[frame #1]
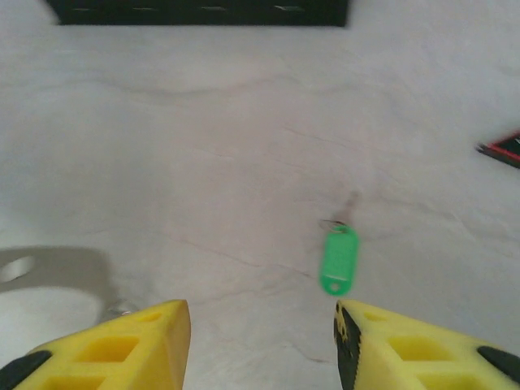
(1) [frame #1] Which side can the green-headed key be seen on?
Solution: Right
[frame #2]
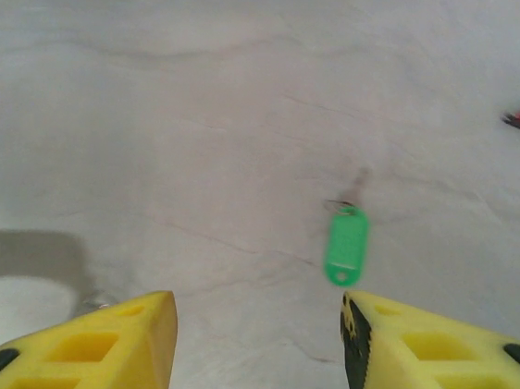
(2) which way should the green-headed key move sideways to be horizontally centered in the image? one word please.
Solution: Left
